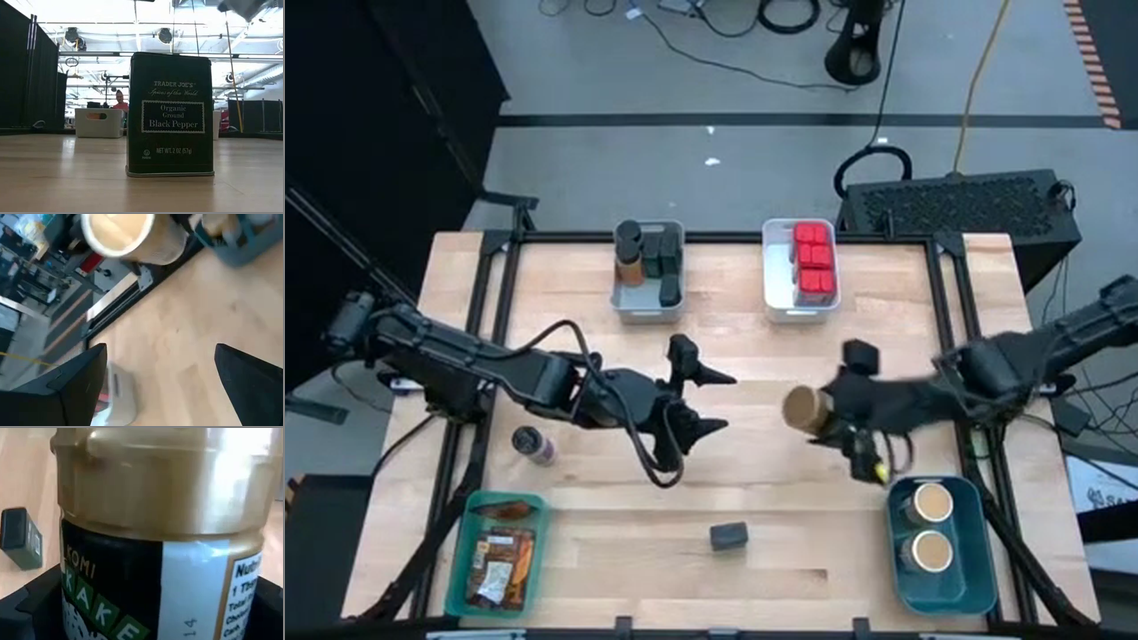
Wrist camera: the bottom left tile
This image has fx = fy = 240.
(1) Compute the distance from the fingertips to the gold lid @ (169, 464). Reply in plain English.
Solution: Approximately 6.6 centimeters.
